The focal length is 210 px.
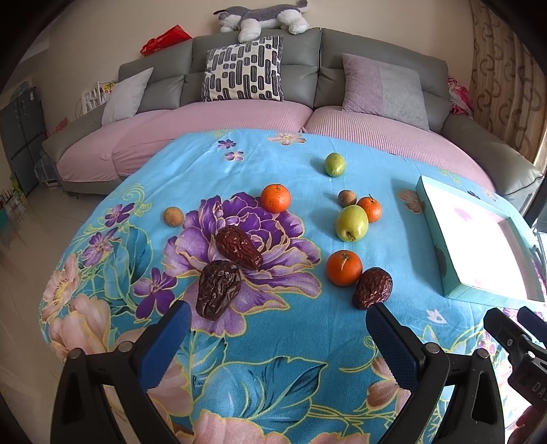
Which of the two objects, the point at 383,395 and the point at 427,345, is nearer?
the point at 427,345

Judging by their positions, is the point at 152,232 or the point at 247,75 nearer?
the point at 152,232

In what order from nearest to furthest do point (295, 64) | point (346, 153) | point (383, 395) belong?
point (383, 395) → point (346, 153) → point (295, 64)

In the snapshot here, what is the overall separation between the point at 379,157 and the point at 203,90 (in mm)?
848

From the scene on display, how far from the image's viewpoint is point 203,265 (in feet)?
0.67

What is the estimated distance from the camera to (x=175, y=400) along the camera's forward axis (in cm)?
11.1

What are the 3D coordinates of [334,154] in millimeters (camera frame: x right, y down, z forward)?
(96, -145, 322)

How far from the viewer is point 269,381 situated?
0.13 m

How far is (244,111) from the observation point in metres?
0.61

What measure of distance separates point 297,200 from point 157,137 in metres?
0.61

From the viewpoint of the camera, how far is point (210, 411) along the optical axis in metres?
0.11

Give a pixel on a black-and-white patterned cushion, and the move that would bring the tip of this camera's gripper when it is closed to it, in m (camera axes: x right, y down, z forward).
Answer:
(244, 69), offset (-0.140, -0.779, 0.549)

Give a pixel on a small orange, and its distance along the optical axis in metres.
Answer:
(370, 208), 0.239 metres

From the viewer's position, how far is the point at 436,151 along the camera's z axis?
1.558 ft

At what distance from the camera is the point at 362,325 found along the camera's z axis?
0.525ft

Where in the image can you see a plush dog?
(263, 15)

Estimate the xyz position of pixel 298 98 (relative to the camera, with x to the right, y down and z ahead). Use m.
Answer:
(0.103, -0.689, 0.845)

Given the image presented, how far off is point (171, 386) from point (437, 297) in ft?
0.88

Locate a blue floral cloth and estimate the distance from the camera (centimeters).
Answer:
(273, 341), 15.2 centimeters

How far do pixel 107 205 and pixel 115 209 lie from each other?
0.03m

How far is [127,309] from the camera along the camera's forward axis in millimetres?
160
